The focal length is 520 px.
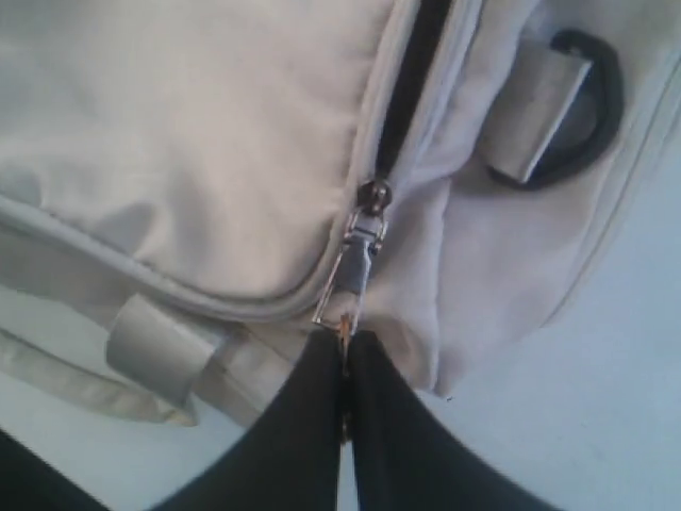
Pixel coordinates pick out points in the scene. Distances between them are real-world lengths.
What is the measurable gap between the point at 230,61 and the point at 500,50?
0.098 metres

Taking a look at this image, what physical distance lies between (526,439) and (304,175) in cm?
21.1

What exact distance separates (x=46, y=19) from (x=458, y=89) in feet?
0.612

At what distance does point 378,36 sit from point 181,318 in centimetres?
12.0

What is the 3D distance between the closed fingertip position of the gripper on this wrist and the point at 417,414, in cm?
3.9

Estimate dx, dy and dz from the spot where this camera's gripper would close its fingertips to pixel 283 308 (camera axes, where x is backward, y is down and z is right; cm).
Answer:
(-4.9, -1.0, -2.0)

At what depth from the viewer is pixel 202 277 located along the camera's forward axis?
177mm

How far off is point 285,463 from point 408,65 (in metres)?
0.126

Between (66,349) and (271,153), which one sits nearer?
(271,153)

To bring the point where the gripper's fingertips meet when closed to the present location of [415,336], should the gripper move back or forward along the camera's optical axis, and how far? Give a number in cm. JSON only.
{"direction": "forward", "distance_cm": 5.4}

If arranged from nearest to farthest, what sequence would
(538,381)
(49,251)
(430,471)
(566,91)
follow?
1. (430,471)
2. (566,91)
3. (49,251)
4. (538,381)

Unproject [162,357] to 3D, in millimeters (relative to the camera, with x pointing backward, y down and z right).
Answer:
(-195, 46, -66)

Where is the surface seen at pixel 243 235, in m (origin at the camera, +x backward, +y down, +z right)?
(-0.176, 0.001, -0.032)

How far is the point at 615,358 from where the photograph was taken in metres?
0.295

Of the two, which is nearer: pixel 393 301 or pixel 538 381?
pixel 393 301

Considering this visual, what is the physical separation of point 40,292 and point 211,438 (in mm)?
123

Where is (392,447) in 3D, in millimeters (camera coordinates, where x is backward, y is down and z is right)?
(-73, 30, 7)

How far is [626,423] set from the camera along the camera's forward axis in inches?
11.38

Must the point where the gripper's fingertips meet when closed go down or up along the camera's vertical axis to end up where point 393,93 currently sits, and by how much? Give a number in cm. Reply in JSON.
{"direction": "up", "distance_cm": 7.6}

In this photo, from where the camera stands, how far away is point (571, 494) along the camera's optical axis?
0.281 metres

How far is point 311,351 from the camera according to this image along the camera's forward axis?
104 mm

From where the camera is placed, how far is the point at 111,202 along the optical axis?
0.627 ft

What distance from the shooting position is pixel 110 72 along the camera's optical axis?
221mm

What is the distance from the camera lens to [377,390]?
0.089 metres

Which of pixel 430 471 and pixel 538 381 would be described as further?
pixel 538 381

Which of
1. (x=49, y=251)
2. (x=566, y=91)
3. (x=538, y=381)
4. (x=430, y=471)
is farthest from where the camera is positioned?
(x=538, y=381)

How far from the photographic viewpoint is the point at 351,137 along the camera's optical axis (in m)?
0.160
